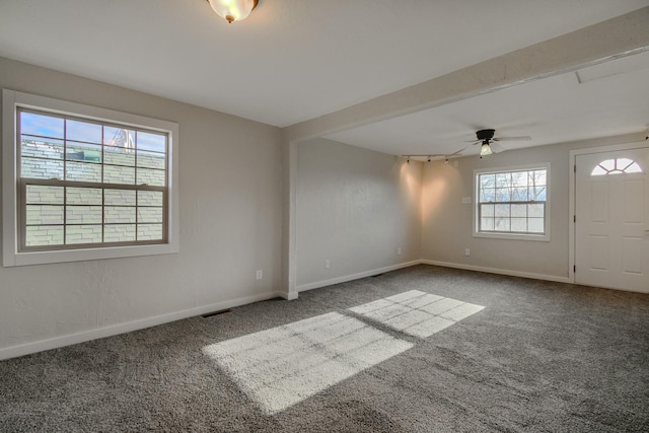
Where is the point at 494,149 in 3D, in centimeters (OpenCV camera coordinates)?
(262, -103, 468)

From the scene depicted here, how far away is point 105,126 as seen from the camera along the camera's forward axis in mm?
3002

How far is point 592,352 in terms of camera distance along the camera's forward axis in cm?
269

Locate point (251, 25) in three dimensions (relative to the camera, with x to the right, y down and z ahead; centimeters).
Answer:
(-48, -125, 199)

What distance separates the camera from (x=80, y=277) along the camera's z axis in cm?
281

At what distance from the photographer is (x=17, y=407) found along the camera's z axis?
6.23ft

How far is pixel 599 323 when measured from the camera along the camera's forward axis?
3340 millimetres

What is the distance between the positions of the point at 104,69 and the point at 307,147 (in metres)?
2.66

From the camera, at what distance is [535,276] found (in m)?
5.51

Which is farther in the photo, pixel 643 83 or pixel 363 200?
pixel 363 200

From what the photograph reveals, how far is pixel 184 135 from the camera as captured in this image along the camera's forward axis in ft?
11.2

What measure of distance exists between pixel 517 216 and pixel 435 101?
4.26 metres

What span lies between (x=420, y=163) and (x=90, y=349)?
6.54 m

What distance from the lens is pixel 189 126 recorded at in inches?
136

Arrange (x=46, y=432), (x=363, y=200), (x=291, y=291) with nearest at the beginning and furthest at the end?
(x=46, y=432) → (x=291, y=291) → (x=363, y=200)

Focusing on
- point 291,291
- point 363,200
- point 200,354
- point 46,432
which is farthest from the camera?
point 363,200

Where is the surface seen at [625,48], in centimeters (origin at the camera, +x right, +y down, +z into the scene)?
(182, -102, 184)

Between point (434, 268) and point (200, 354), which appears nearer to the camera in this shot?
point (200, 354)

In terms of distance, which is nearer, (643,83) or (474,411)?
(474,411)

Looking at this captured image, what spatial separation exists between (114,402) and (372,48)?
301 centimetres

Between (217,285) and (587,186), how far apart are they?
19.5ft

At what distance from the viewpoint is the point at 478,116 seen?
3.79 meters

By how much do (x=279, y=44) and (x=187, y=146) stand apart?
1.80 metres
